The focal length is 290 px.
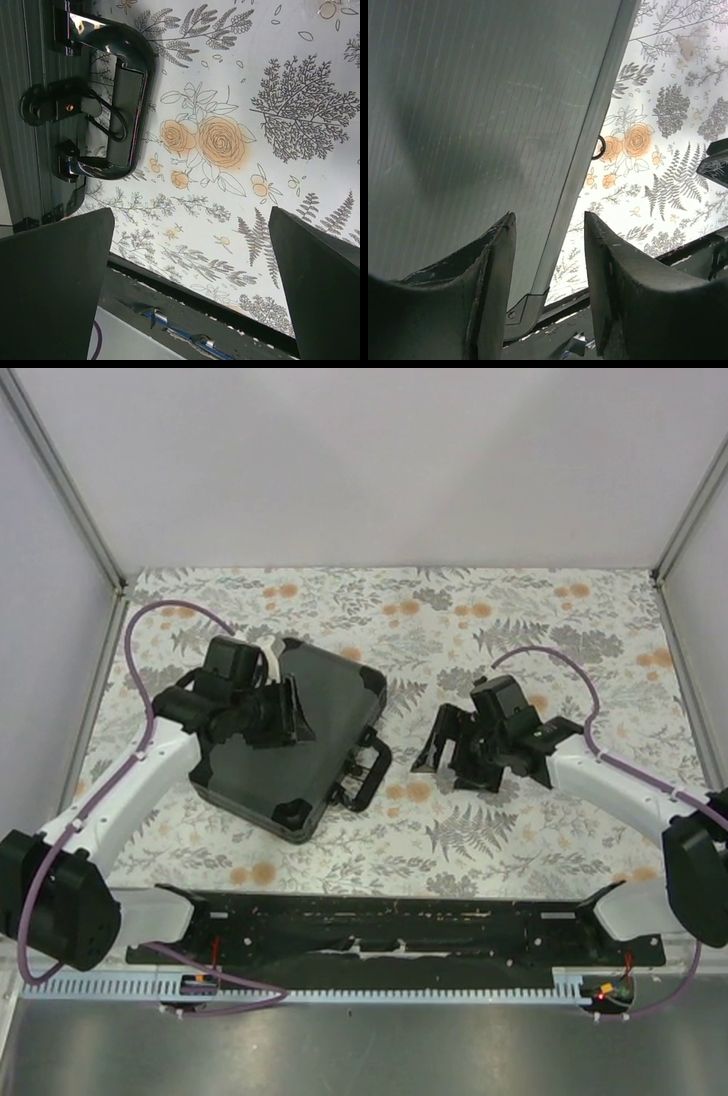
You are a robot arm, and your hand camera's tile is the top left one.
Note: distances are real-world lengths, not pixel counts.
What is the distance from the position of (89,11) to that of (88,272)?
0.20m

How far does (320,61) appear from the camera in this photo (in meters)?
0.15

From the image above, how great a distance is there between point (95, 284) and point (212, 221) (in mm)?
144

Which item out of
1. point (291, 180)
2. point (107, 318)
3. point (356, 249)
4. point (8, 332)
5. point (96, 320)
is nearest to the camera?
point (8, 332)

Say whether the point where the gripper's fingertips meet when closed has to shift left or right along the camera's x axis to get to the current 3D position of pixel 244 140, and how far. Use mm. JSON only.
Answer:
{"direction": "right", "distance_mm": 38}

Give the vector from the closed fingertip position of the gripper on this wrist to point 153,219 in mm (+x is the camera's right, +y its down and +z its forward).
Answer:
(-31, 23, 151)

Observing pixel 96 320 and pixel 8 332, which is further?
pixel 96 320

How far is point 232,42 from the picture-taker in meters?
0.17

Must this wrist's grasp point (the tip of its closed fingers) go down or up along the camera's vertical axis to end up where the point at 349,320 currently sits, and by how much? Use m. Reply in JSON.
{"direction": "down", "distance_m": 0.018}

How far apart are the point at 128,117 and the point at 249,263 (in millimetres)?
155

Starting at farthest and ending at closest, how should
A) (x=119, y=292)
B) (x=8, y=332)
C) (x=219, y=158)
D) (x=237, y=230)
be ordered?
(x=119, y=292), (x=237, y=230), (x=219, y=158), (x=8, y=332)

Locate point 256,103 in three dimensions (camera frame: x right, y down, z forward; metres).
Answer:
(0.048, -0.047, 0.180)

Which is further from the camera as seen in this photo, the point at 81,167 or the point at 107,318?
the point at 107,318

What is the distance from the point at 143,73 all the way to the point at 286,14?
93 millimetres

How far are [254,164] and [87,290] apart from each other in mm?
133

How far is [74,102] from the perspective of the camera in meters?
0.23

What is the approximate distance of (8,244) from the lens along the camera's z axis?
71mm

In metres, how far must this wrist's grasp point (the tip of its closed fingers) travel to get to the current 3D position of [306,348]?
0.07

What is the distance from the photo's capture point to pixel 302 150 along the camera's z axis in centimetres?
17.6

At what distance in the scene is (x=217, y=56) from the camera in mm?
181

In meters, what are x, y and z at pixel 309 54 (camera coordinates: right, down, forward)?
(0.068, -0.066, 0.150)

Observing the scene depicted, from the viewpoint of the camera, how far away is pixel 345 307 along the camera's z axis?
0.07m

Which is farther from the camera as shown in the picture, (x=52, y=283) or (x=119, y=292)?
(x=119, y=292)

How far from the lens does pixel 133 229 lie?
0.33m

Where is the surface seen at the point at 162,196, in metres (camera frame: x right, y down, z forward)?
(-0.016, 0.016, 0.275)

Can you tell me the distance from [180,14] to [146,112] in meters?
0.08

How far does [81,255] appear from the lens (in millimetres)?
108
